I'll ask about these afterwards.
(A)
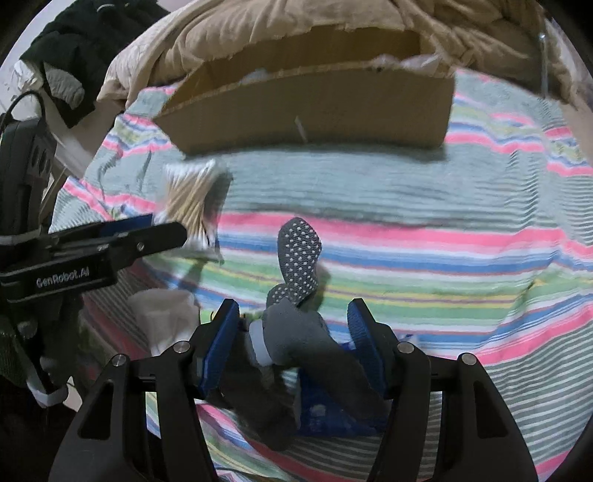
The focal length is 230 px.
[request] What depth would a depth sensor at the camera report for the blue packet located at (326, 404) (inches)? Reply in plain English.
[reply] From the lens, the blue packet located at (326, 404) is about 4 inches away.
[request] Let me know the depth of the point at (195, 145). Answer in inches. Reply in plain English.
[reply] In this image, the depth of the point at (195, 145) is roughly 8 inches.
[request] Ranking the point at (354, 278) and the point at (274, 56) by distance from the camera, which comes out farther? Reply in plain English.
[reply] For the point at (354, 278) versus the point at (274, 56), the deeper object is the point at (274, 56).
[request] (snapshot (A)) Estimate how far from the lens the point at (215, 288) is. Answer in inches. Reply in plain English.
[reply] The range from the camera to the point at (215, 288) is 6 inches.
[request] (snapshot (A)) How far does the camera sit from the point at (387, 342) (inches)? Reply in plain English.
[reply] The camera is separated from the point at (387, 342) by 3 inches.
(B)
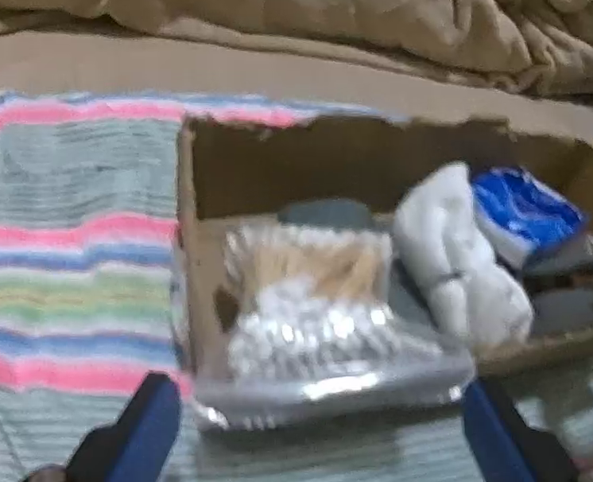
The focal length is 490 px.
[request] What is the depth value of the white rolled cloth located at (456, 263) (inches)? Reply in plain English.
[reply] The white rolled cloth located at (456, 263) appears at a camera distance of 8 inches.
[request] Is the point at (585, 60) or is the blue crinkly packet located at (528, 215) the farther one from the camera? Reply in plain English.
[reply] For the point at (585, 60) versus the blue crinkly packet located at (528, 215), the deeper object is the point at (585, 60).
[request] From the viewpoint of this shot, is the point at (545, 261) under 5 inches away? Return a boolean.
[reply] false
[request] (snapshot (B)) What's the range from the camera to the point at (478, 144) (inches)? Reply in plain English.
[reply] The depth at the point at (478, 144) is 10 inches.
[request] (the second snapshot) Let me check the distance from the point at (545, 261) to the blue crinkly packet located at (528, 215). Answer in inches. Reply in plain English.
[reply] The segment joining the point at (545, 261) and the blue crinkly packet located at (528, 215) has a length of 1 inch.
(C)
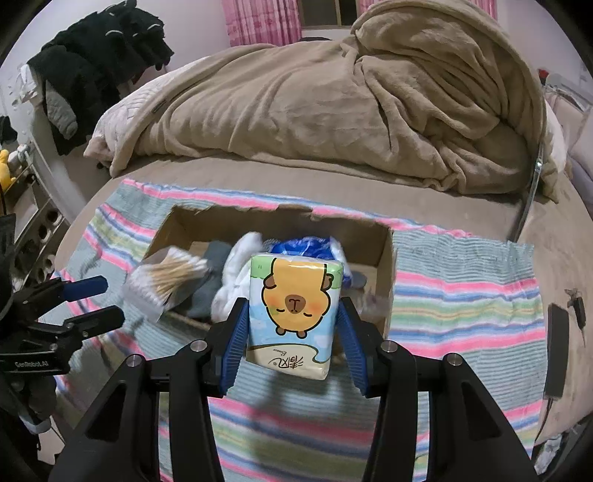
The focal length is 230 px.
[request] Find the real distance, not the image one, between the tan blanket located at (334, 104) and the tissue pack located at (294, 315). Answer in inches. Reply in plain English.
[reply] The distance of the tan blanket located at (334, 104) from the tissue pack located at (294, 315) is about 15 inches.
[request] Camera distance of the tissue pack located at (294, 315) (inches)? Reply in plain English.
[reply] The z-distance from the camera to the tissue pack located at (294, 315) is 4 inches.
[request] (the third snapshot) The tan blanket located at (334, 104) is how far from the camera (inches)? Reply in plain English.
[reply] Seen from the camera, the tan blanket located at (334, 104) lies at a depth of 14 inches.
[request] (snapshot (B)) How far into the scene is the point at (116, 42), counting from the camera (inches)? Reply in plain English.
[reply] The camera's distance to the point at (116, 42) comes out to 15 inches.
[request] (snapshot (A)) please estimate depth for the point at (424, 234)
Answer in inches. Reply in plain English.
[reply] From where the picture was taken, the point at (424, 234) is about 5 inches away.
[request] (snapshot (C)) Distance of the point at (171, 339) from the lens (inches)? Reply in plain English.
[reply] The distance from the camera to the point at (171, 339) is 9 inches.
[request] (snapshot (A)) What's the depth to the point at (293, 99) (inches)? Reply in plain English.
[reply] In camera coordinates, the point at (293, 99) has a depth of 5 inches.
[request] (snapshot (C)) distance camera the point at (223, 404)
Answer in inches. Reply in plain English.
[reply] Along the camera's viewing axis, the point at (223, 404) is 7 inches out.
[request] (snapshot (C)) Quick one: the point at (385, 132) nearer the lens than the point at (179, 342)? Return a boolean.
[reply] false
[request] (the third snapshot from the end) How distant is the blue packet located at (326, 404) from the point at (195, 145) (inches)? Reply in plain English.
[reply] The direct distance between the point at (195, 145) and the blue packet located at (326, 404) works out to 9 inches.
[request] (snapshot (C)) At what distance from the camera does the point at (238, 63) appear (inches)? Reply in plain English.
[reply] The point at (238, 63) is at a depth of 19 inches.
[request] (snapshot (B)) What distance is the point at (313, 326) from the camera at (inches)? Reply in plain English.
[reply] From where the picture was taken, the point at (313, 326) is about 6 inches away.
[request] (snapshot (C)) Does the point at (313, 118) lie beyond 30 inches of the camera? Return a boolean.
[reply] false
